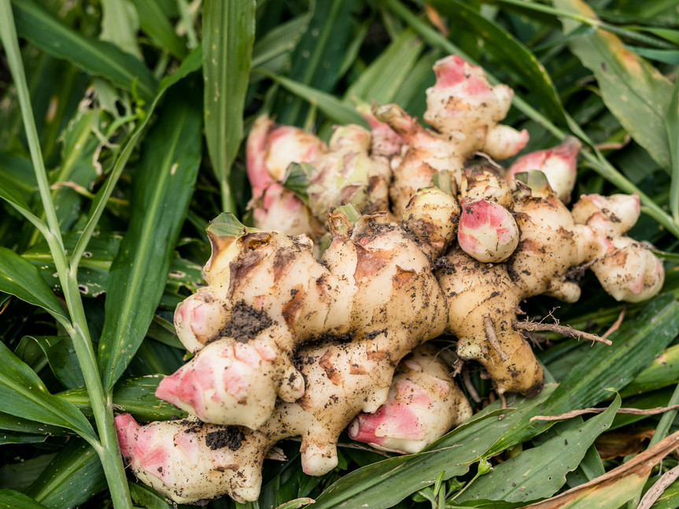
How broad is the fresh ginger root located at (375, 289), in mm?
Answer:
Looks like 133 mm.
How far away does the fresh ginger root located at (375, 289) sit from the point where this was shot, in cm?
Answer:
Around 25.1 cm.
